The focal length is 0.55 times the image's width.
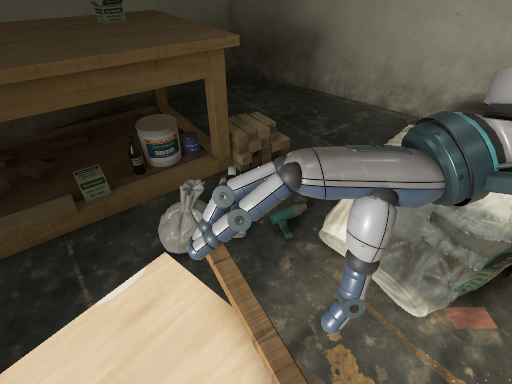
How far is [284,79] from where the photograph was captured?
3341 mm

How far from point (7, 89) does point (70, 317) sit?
2.983 feet

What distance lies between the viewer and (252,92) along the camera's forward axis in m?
3.09

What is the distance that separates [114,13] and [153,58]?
0.74 m

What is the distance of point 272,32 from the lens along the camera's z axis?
3.15 meters

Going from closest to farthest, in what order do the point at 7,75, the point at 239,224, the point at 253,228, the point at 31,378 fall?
the point at 239,224, the point at 31,378, the point at 7,75, the point at 253,228

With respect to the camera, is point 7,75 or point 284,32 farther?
point 284,32

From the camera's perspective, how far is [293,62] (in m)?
3.16

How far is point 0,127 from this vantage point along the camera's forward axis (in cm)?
214.6

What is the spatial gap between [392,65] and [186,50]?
78.79 inches

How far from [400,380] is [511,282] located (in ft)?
2.43

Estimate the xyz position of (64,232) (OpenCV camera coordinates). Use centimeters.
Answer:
(-99.3, 21.0, 149.1)

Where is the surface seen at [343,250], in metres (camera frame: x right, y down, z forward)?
(0.416, 0.278, 1.367)

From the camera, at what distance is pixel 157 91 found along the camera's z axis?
2.42m

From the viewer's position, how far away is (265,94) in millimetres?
3044

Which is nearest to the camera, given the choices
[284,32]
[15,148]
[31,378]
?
[31,378]

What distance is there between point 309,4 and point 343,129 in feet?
4.36

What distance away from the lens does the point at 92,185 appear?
1.51 metres

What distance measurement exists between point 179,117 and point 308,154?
92.80 inches

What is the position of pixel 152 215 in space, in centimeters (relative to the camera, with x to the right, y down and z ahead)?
(-57.9, 13.1, 160.8)

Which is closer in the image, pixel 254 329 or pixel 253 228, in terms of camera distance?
pixel 254 329

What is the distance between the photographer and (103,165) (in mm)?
1818

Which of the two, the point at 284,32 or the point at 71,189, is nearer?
the point at 71,189
